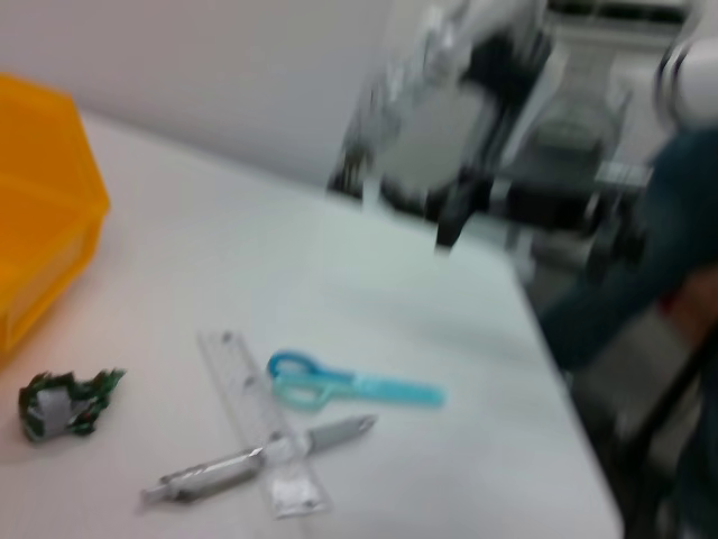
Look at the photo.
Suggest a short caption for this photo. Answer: Stationery on a robot's worktable
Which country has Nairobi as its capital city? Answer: Kenya
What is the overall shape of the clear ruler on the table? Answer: It is a long, thin, flat rectangle.
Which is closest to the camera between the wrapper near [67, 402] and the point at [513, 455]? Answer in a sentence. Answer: That would be the wrapper near [67, 402].
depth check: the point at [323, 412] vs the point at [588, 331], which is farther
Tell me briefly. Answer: the point at [588, 331]
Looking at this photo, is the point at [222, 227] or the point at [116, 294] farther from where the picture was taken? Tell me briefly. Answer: the point at [222, 227]
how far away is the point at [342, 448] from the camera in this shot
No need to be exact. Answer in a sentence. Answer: I'd say 15 inches.
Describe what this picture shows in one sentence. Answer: A slightly blurry view of a white table holding scissors, a pen, a clear ruler, a crumpled wrapper and part of an orange-yellow bin, with robotic equipment in the background.
